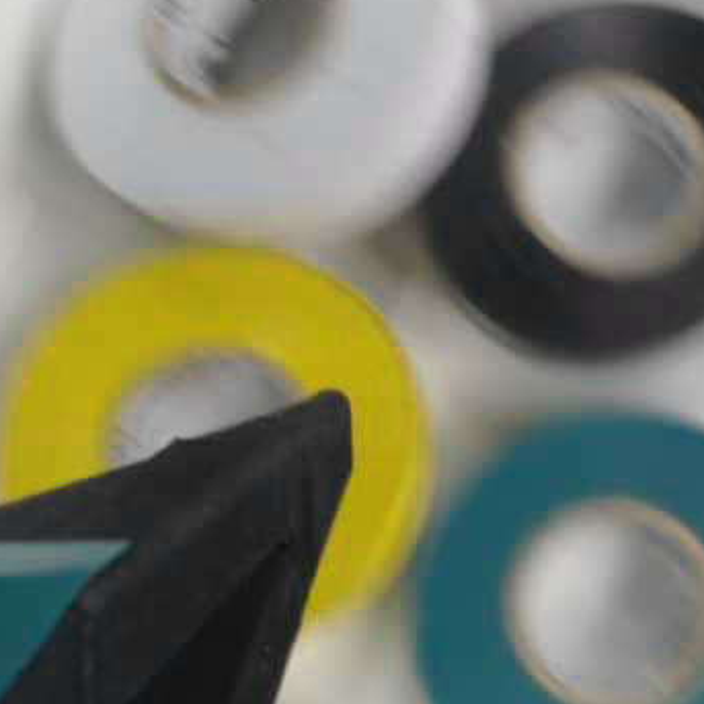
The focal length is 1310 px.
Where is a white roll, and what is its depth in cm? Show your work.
Position in the image: (261, 50)
Opposite edges: (52, 67), (487, 67)
Size in pixels = 487 − 52 = 435 px
True size ≈ 8.3 cm
Depth = focal length × true size / size in pixels = 1310 × 8.3 / 435 = 25.0 cm
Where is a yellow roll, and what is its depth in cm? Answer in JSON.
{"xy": [198, 399], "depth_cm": 24.6}
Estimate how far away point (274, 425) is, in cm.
14.9
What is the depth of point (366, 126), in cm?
23.0
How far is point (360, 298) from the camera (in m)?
0.233
